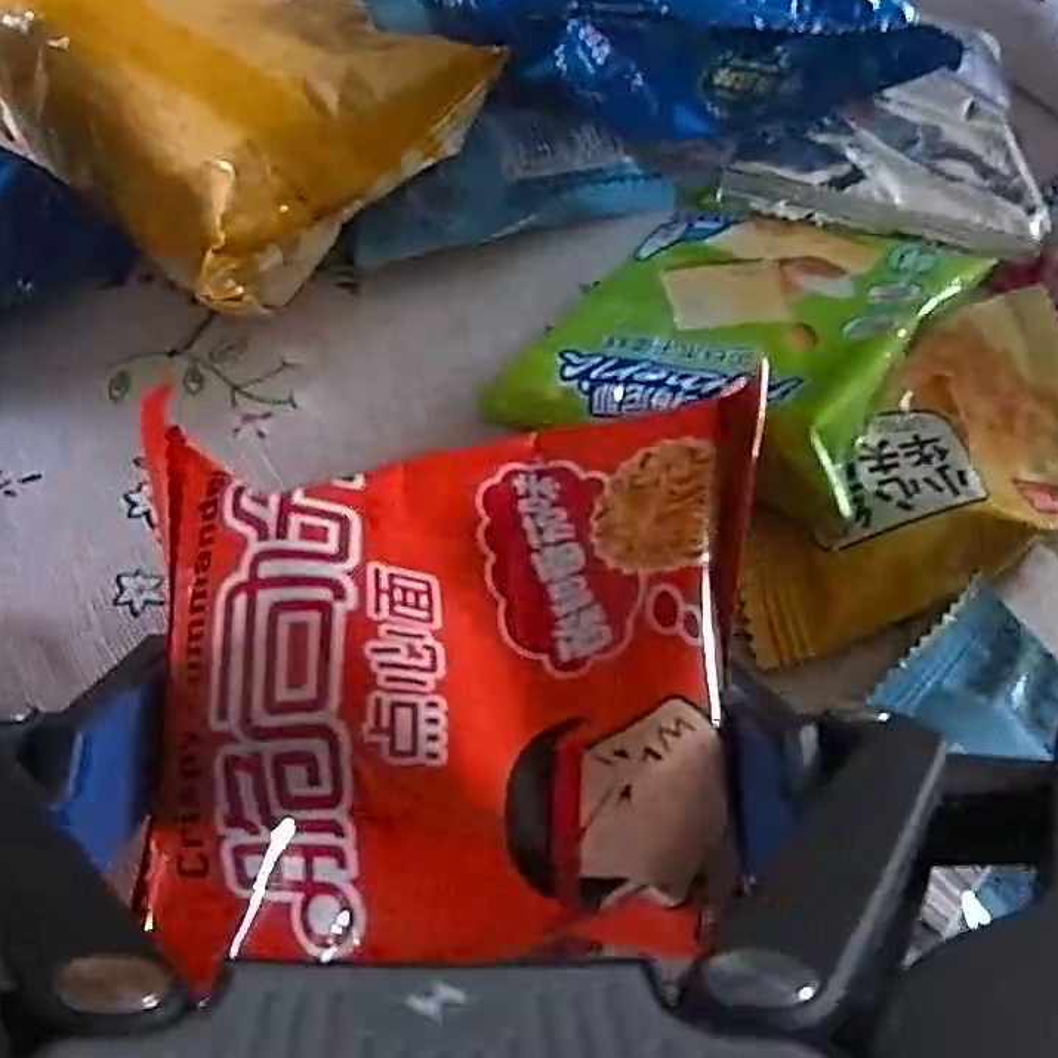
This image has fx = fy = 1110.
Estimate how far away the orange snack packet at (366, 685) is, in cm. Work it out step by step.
Actual size ≈ 6.3 cm
Edges: (165, 692), (721, 674)
Apparent size = sqrt((721 - 165)^2 + (692 - 674)^2) = 556 px
Distance = focal length * actual size / apparent size = 1110 * 6.3 / 556 = 12.6 cm
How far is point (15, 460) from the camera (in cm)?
19.0
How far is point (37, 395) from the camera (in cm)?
19.9
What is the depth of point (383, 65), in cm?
19.6
